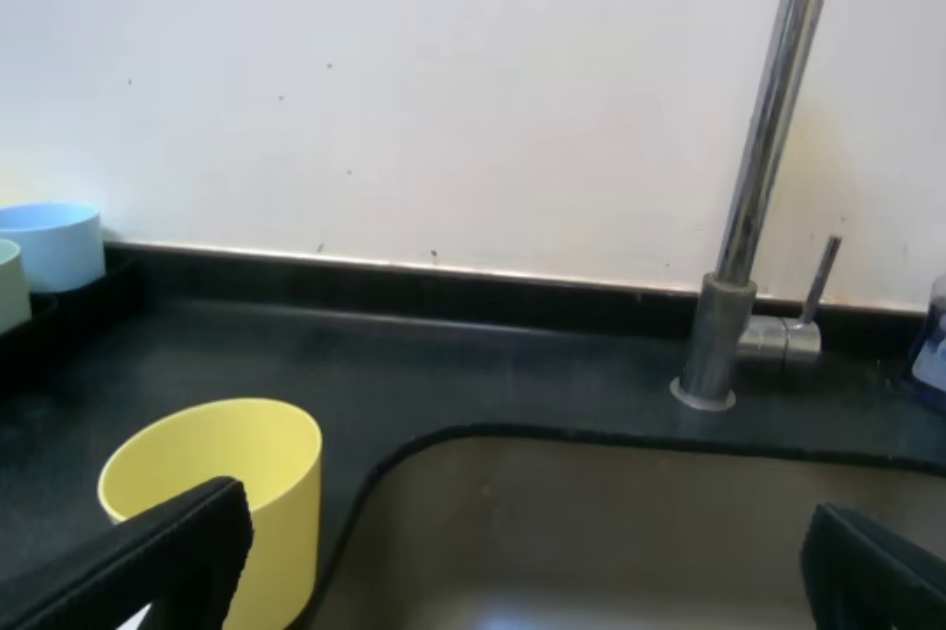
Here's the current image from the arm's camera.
Right or left: which way would the yellow cup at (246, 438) need to move to be horizontally centred in the frame?
right
To get to the yellow cup in this view, which way must the faucet slide, left or right?
left
To get the faucet over to the yellow cup, would it have to move closer to the camera or farther from the camera?
closer
To reach the yellow cup in this image, which way should the faucet go vertically?
down
